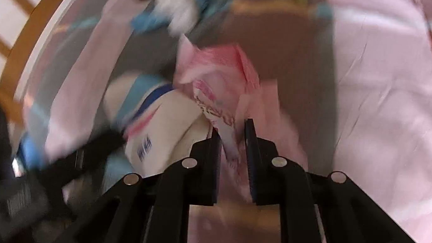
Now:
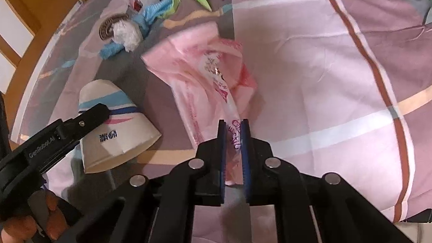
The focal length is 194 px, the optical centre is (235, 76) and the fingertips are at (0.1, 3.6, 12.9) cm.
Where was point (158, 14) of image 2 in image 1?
out of view
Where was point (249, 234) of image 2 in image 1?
out of view
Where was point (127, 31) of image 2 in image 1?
[178, 8]
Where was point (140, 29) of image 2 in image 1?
[196, 6]
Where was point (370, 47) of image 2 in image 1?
out of view
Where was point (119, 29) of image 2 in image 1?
[167, 3]
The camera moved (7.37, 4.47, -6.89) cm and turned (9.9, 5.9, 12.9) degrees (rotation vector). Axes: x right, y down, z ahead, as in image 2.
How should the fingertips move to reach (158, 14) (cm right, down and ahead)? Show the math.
In image 1: out of view, so can't triangulate
Depth ≈ 29.9 cm
Right of the camera ≈ -13.1 cm
Down from the camera ≈ -10.6 cm
From the fingertips = (right, down, depth) - fingertips = (-13.1, -10.6, 29.9) - (0.1, 3.6, 12.9) = (-13.2, -14.2, 17.0) cm
Between the fingers? no
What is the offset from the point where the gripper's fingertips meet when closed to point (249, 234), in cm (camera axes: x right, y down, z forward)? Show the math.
In image 1: out of view, so can't triangulate
Depth ≈ 12.2 cm
Right of the camera ≈ 1.2 cm
Down from the camera ≈ 13.3 cm
From the fingertips = (right, down, depth) - fingertips = (1.2, 13.3, 12.2) - (0.1, 3.6, 12.9) = (1.1, 9.7, -0.7) cm
Between the fingers? no
